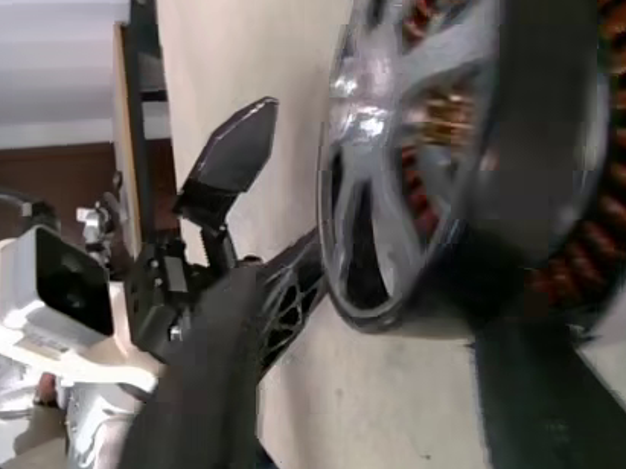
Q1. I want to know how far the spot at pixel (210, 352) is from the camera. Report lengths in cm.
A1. 7.4 centimeters

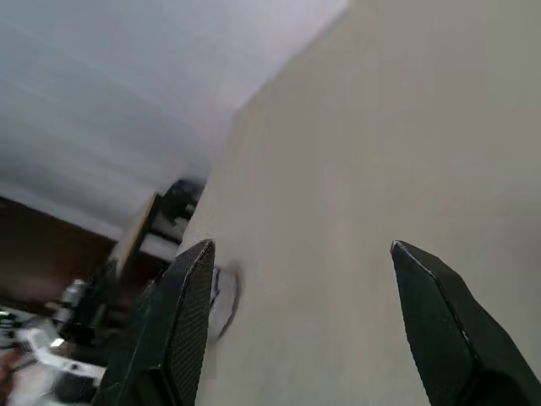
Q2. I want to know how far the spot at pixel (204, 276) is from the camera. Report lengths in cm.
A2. 9.2 centimeters

